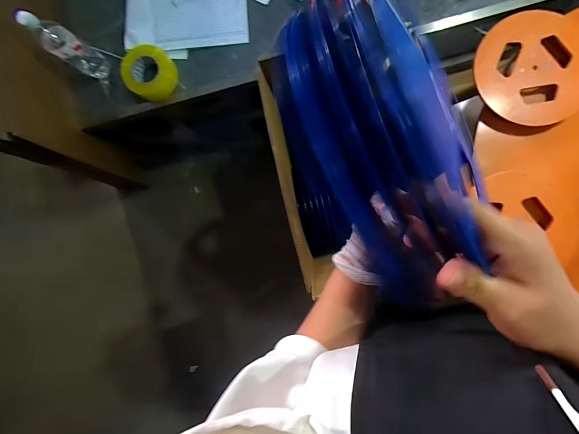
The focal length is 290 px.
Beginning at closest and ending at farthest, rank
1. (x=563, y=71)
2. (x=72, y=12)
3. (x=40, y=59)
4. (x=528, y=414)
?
1. (x=528, y=414)
2. (x=563, y=71)
3. (x=40, y=59)
4. (x=72, y=12)

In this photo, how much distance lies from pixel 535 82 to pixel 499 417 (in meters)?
0.816

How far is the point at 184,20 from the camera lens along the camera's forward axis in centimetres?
86.6

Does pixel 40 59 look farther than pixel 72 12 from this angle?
No

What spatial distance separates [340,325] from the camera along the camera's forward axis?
319 millimetres

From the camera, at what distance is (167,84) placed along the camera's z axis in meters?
0.876

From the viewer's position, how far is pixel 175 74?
877mm

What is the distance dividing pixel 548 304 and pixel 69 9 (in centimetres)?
130.9

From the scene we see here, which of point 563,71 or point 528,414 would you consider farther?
point 563,71

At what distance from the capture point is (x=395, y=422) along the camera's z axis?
175mm

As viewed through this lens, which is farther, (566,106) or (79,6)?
(79,6)

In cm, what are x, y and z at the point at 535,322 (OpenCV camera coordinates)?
(15.1, 6.4, 17.1)

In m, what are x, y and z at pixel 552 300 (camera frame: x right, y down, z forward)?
(0.158, 0.050, 0.166)

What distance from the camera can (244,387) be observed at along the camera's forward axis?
285 millimetres

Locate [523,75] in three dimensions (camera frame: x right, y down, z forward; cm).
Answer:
(56.2, -34.1, 66.5)

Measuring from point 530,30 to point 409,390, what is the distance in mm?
882

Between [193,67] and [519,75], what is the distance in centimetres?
86.5

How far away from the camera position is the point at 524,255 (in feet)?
0.554

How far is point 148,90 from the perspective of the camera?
34.02 inches

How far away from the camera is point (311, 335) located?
1.051ft

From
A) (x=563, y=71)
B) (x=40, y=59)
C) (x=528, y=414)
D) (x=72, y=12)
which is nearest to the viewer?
(x=528, y=414)

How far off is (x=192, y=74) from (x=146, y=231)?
0.663m

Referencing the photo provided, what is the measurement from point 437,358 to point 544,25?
0.881 metres
